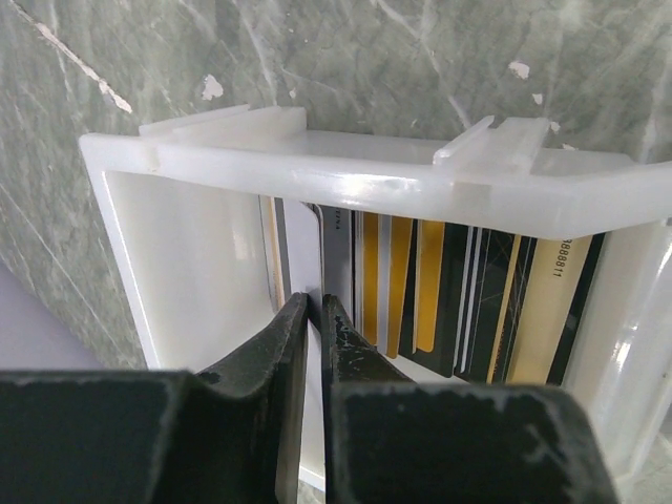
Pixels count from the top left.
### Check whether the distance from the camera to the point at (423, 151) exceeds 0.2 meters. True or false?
false

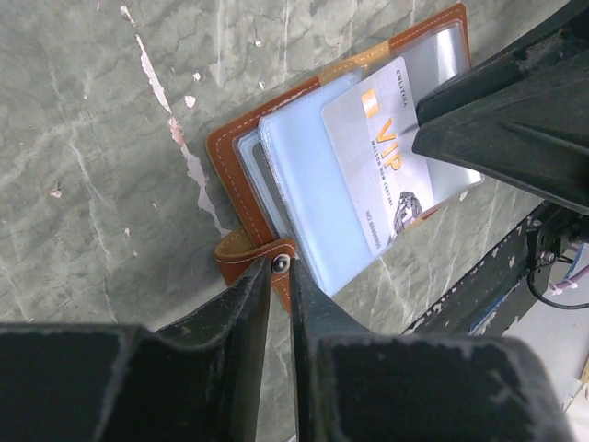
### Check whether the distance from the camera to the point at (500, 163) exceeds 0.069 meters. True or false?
true

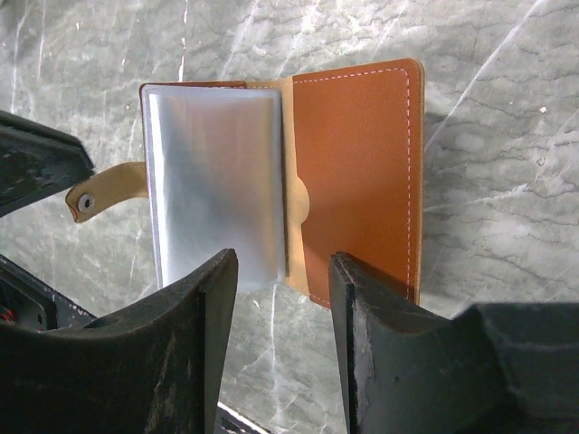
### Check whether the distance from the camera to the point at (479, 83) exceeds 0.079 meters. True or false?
true

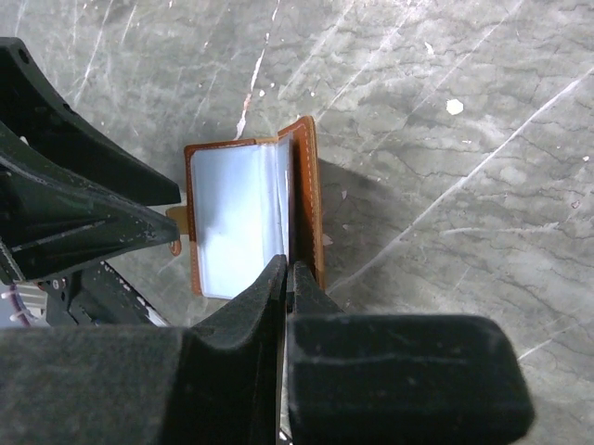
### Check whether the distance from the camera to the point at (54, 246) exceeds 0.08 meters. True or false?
true

